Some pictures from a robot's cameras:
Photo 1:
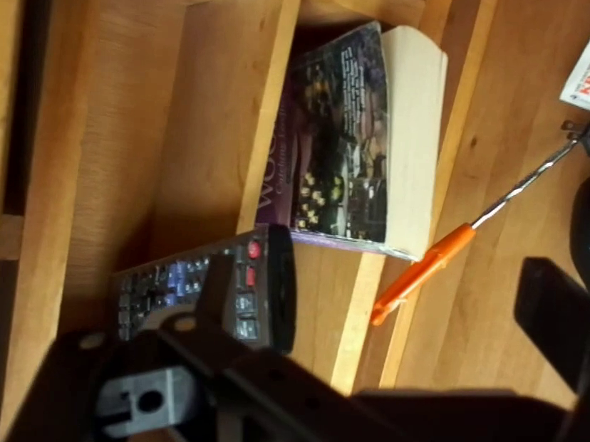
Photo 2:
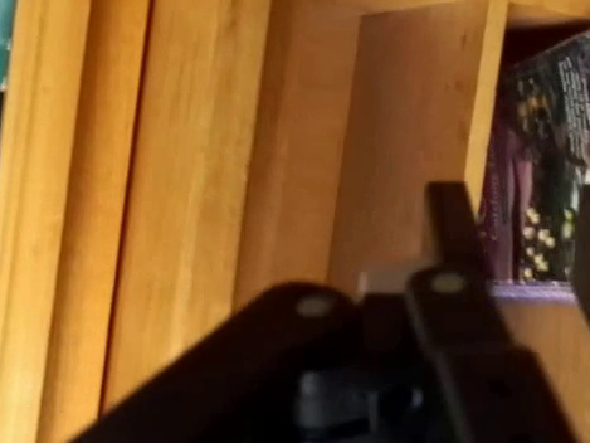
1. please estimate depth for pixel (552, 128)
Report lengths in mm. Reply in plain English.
I'd say 404 mm.
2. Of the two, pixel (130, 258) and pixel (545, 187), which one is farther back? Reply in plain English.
Pixel (545, 187), it's more distant.
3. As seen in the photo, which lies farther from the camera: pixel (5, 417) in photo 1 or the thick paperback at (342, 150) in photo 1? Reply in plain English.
The thick paperback at (342, 150) in photo 1, I'd say.
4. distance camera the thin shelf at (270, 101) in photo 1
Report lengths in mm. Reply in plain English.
Looks like 251 mm.
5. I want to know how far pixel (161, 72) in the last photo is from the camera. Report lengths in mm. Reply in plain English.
297 mm or so.
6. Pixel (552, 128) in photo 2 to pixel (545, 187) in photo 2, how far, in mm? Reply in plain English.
Straight line: 27 mm.
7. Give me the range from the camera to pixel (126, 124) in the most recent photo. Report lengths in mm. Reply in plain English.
Around 303 mm.
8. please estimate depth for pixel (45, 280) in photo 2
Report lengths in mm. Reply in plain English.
Its depth is about 296 mm.
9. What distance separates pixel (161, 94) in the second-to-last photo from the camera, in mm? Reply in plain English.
It's 363 mm away.
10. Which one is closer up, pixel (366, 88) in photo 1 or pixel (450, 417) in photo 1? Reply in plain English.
Pixel (450, 417) in photo 1, by the look of it.
